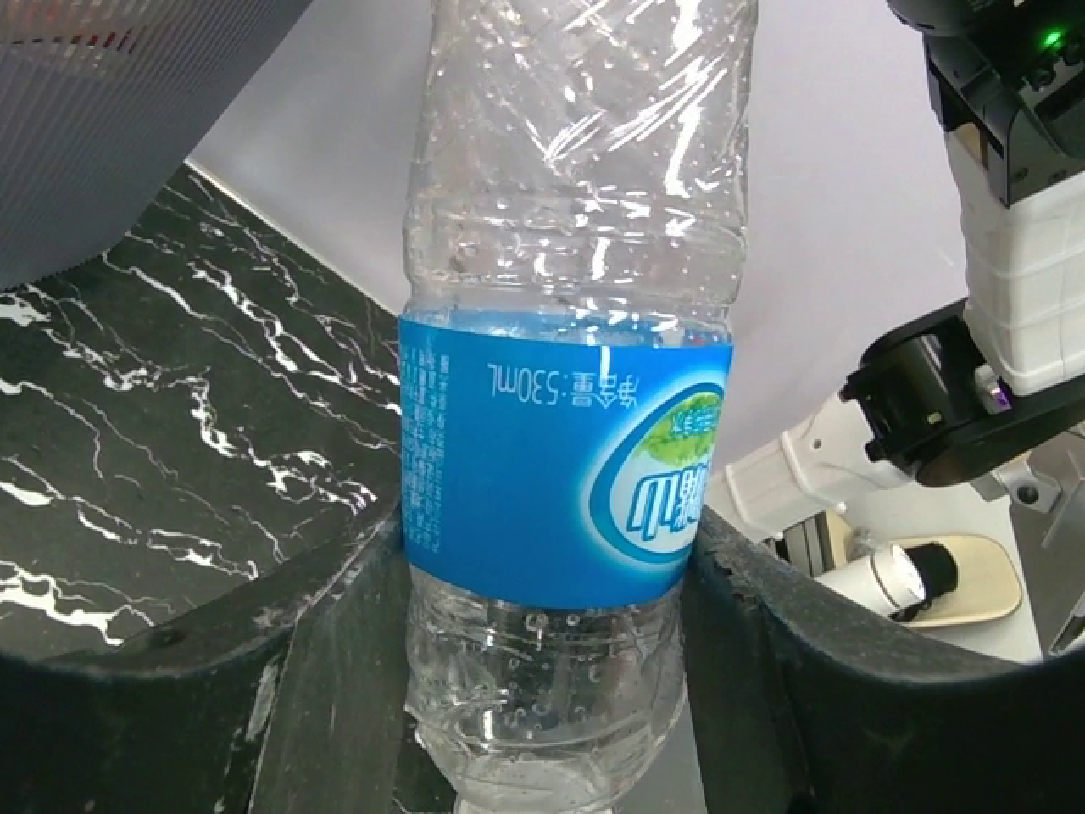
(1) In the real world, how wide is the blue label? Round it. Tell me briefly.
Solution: About 5 centimetres across.
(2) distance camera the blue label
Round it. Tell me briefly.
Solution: Close to 10 centimetres.
